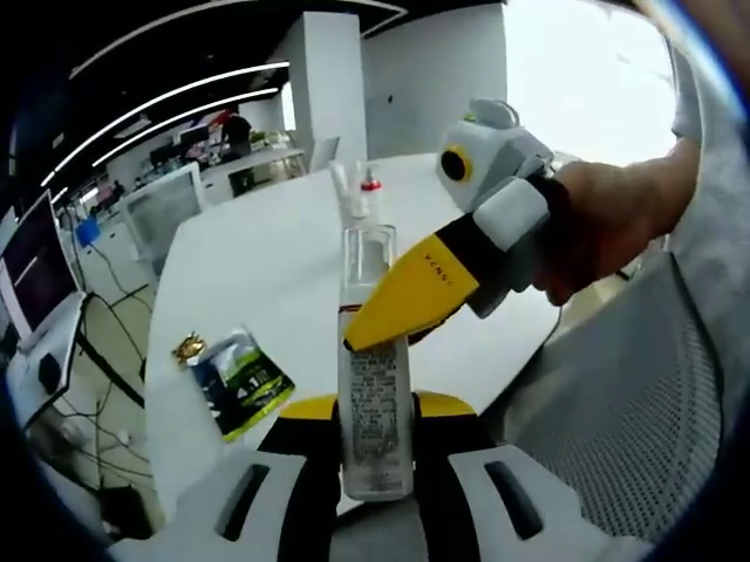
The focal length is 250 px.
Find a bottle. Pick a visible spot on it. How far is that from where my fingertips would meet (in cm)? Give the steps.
Where the fingertips would meet: at (374, 377), depth ~ 12.4 cm
Bottle: at (376, 404), depth ~ 8.4 cm
Forward = object depth - fingertip depth = 8.4 - 12.4 = -4.0 cm
Right of the fingertips ~ 0.2 cm
Down from the fingertips ~ -0.5 cm
Straight-line distance = sqrt(forward**2 + right**2 + down**2) = sqrt((-4.0)**2 + 0.2**2 + (-0.5)**2) = 4.0 cm
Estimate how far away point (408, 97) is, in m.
2.633
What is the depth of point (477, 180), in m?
0.142
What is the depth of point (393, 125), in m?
3.043
